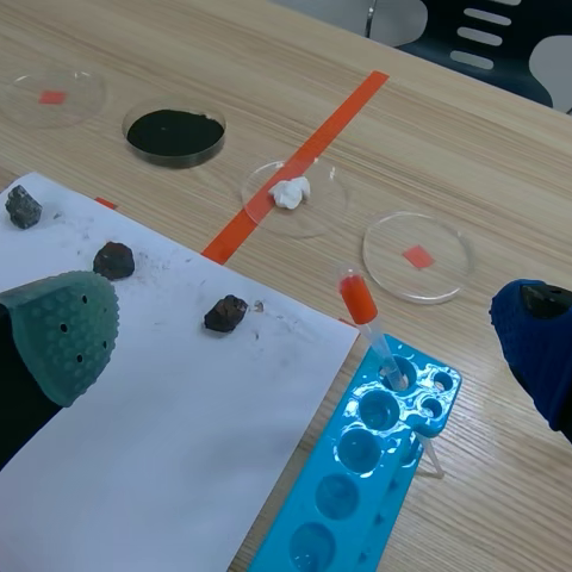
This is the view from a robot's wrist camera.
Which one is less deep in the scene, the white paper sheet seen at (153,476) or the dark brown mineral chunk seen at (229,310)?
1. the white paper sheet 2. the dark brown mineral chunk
1
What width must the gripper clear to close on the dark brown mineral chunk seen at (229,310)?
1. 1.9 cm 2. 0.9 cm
1
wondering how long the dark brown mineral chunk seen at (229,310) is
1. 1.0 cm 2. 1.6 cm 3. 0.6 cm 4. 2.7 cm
4
